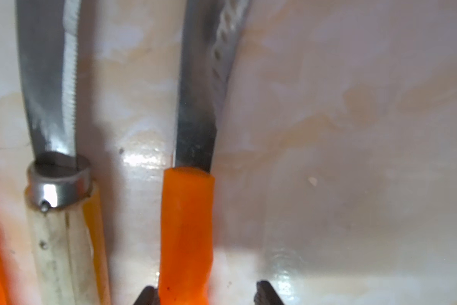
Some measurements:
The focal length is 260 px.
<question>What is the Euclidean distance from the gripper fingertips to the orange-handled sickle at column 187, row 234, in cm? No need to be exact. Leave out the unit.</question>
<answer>3</answer>
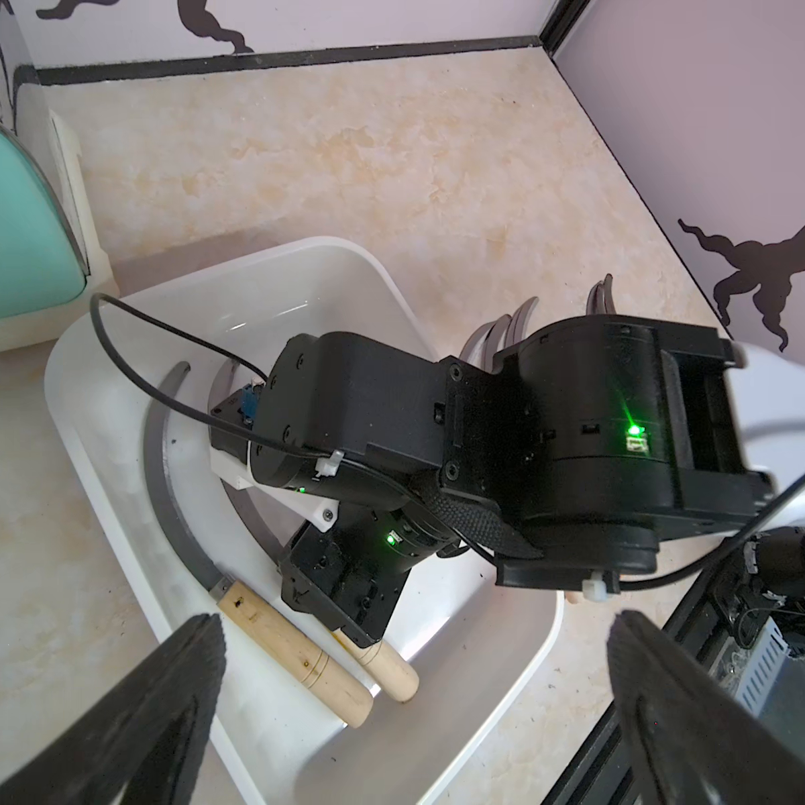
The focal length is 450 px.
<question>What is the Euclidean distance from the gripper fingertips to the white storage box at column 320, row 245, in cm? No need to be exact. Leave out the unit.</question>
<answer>32</answer>
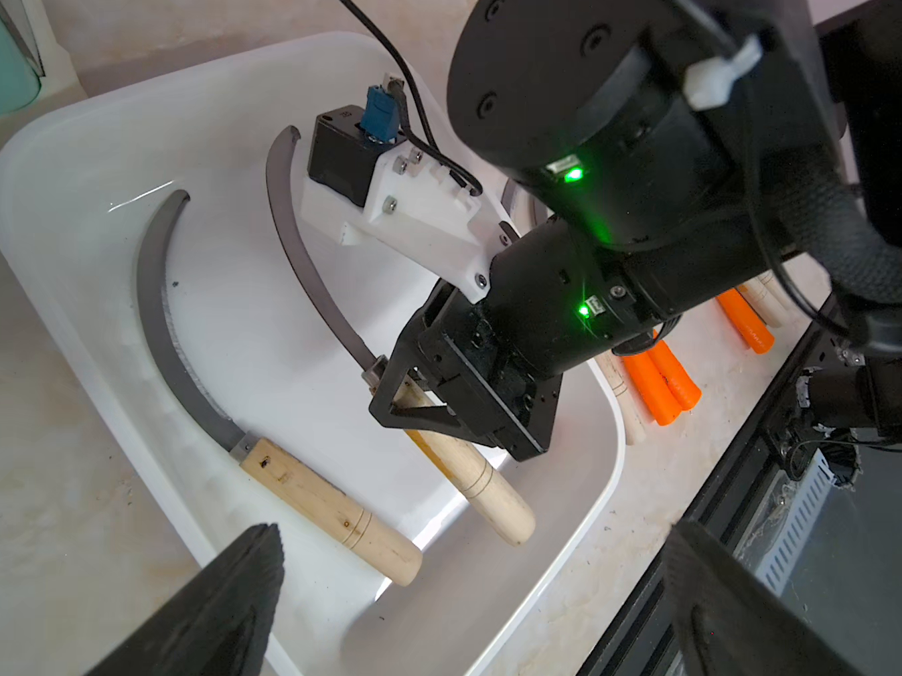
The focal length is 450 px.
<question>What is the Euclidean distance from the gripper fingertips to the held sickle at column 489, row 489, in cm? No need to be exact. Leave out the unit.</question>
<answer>17</answer>
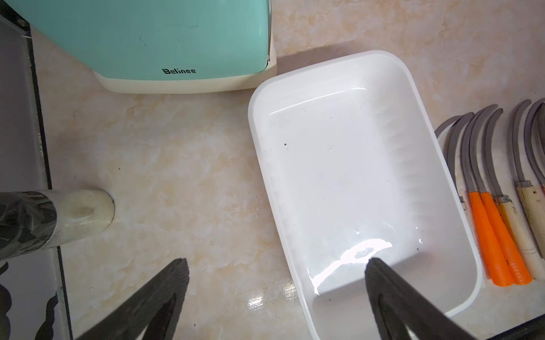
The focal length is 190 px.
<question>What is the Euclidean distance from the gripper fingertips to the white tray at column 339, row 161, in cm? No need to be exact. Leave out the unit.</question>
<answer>26</answer>
